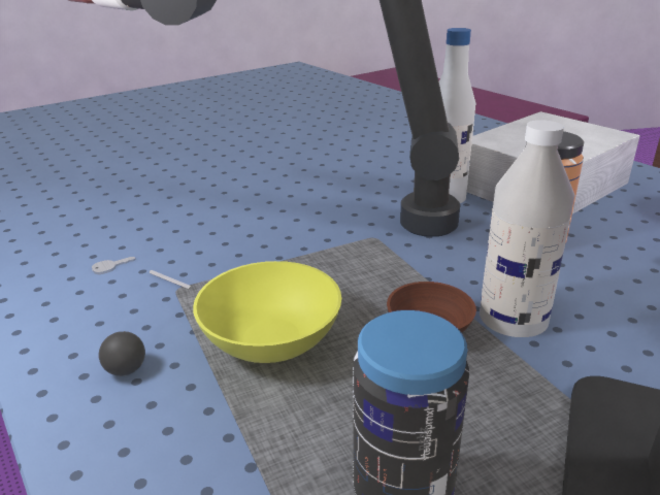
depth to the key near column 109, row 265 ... 69.5 cm
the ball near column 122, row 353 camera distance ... 50.9 cm
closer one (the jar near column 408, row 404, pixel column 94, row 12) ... the jar near column 408, row 404
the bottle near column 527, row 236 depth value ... 51.5 cm
